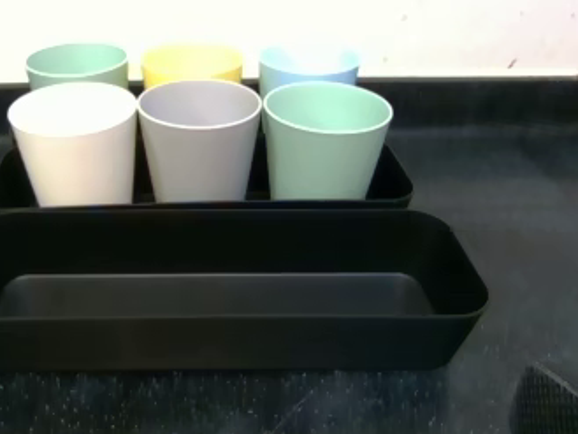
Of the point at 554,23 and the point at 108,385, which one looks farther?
the point at 554,23

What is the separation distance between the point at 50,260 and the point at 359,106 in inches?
8.23

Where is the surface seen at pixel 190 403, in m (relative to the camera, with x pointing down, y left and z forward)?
(0.088, 0.047, 0.264)

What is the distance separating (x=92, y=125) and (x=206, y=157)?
74 mm

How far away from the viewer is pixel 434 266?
0.33m

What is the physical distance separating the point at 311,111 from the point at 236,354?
167 mm

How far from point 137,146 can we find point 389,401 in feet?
0.66

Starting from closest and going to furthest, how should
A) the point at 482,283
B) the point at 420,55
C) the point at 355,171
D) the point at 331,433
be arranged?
1. the point at 331,433
2. the point at 482,283
3. the point at 355,171
4. the point at 420,55

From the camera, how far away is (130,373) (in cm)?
27.6

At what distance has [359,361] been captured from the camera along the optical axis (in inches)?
11.40

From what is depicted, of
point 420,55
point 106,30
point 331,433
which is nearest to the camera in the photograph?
point 331,433

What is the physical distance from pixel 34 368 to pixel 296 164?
178mm

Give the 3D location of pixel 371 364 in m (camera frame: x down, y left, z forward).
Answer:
(0.073, -0.040, 0.292)

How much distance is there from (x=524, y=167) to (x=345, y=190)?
21.2cm

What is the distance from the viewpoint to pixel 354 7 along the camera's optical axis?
0.47 meters

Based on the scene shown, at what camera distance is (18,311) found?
29.4 cm

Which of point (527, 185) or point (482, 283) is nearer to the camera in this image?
point (482, 283)

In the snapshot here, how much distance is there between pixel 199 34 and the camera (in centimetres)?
45.4

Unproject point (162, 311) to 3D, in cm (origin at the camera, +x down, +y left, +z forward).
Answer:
(5.2, 7.0, 30.7)

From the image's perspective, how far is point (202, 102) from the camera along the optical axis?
355 millimetres

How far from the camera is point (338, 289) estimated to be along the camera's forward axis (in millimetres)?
334

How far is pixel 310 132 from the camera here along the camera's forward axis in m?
0.32

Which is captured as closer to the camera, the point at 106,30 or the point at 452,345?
the point at 452,345
